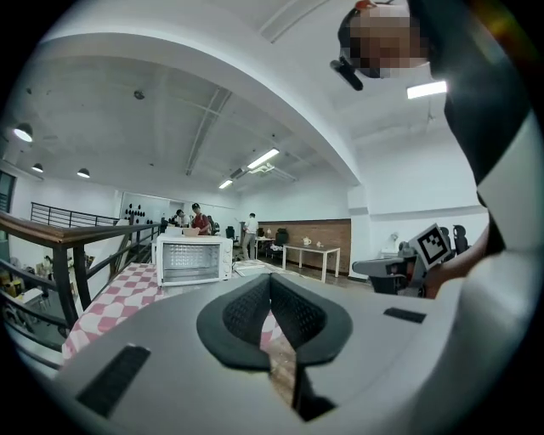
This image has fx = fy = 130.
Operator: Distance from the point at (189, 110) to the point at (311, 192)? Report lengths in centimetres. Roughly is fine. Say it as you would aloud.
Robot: three hundred eighty-three centimetres
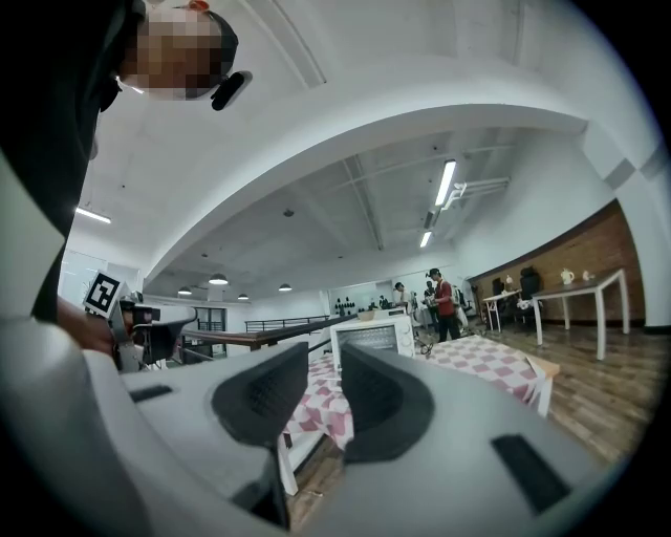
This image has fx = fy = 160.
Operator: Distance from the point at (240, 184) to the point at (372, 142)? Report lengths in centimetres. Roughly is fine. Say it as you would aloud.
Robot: one hundred thirteen centimetres
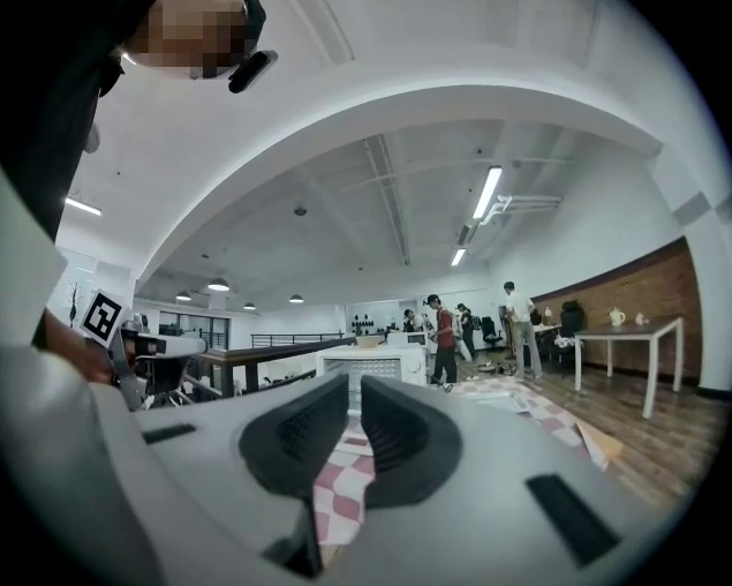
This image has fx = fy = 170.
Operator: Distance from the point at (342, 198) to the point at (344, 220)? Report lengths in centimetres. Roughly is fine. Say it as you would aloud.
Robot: seventy centimetres
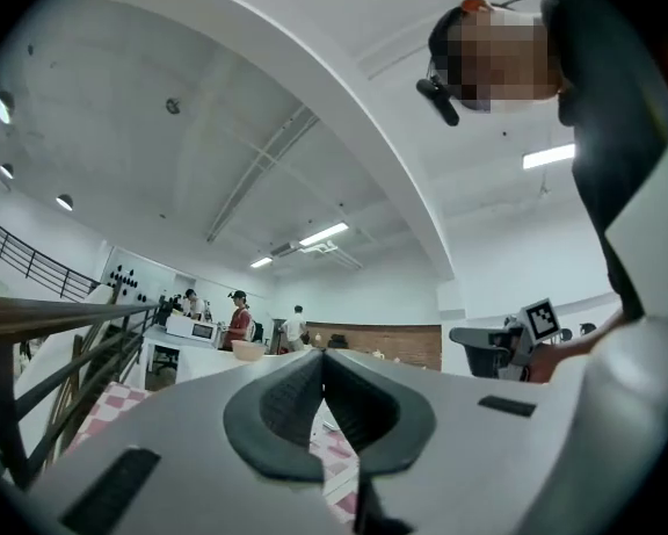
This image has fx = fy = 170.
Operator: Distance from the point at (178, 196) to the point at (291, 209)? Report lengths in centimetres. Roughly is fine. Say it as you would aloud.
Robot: two hundred ninety-four centimetres
